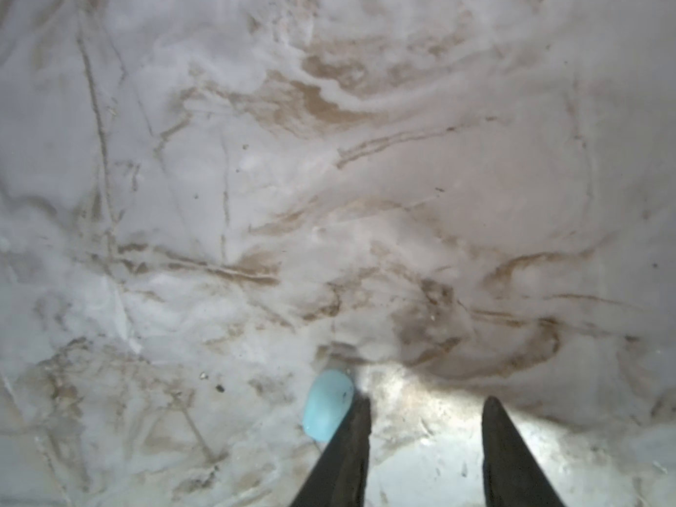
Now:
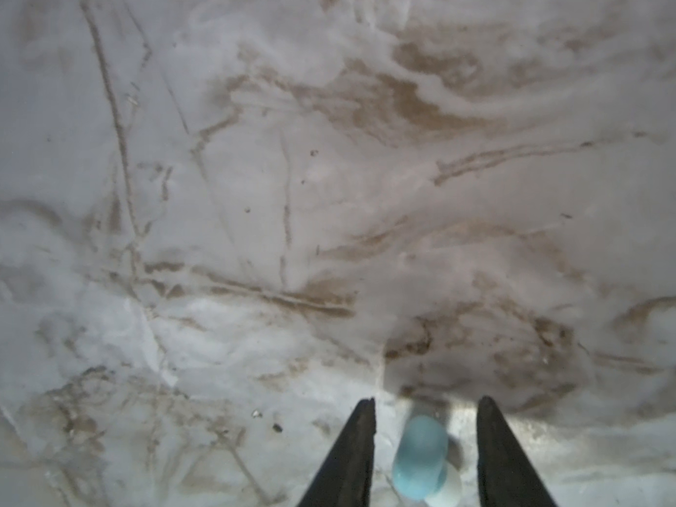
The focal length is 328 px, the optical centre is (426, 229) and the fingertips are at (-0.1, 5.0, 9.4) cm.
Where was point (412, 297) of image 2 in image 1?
[323, 265]
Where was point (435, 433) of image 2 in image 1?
[346, 388]
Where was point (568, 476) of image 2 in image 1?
[460, 427]
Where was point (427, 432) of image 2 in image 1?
[338, 387]
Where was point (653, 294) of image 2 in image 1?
[513, 254]
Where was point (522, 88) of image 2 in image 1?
[398, 86]
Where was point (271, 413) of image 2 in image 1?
[215, 374]
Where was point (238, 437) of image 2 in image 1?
[189, 398]
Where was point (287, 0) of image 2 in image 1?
[224, 27]
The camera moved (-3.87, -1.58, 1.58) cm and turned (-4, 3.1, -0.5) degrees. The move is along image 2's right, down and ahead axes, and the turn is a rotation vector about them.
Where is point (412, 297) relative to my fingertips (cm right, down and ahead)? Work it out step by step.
Match in image 1: (323, 265)
Lens distortion: small
With the camera's turn undone = (323, 265) rotated by (4, -3.1, 0.5) degrees = (304, 241)
Shift in x = 304 - 412 = -108 px
Pixels from centre = 304 - 426 = -122 px
Depth = (focal length * move right - pixels from centre * move ahead) / shift = (328 * (-3.87) - (-122) * 1.58) / (-108) = (-1269.36 - (-192.76)) / (-108) = -1076.6 / (-108) = 10.0 cm
Right of the camera: about -0.4 cm
Down from the camera: about 1.9 cm
From the fingertips = (right, down, depth) - fingertips = (-0.4, 1.9, 10.0) - (-0.1, 5.0, 9.4) = (-0.3, -3.1, 0.6) cm
Is that point where the fingertips would close? no
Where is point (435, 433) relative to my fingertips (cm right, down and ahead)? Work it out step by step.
Match in image 1: (346, 388)
Lens distortion: small
With the camera's turn undone = (346, 388) rotated by (4, -3.1, 0.5) degrees = (328, 362)
Shift in x = 328 - 435 = -107 px
Pixels from centre = 328 - 426 = -98 px
Depth = (focal length * move right - pixels from centre * move ahead) / shift = (328 * (-3.87) - (-98) * 1.58) / (-107) = (-1269.36 - (-154.84)) / (-107) = -1114.52 / (-107) = 10.4 cm
Right of the camera: about 0.3 cm
Down from the camera: about 6.0 cm
From the fingertips = (right, down, depth) - fingertips = (0.3, 6.0, 10.4) - (-0.1, 5.0, 9.4) = (0.4, 1.0, 1.0) cm
Is that point where the fingertips would close? maybe
